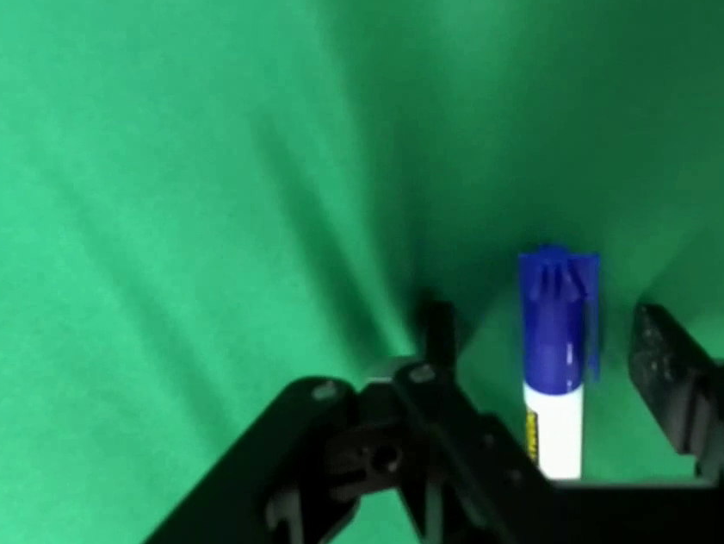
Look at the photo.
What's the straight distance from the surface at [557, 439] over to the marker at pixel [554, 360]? 1.0 in
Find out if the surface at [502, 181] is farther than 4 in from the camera yes
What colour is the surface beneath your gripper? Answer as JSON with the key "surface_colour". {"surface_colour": "green"}
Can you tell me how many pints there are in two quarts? There are four pints in two quarts.
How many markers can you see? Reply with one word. One
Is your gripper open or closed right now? My gripper is open.
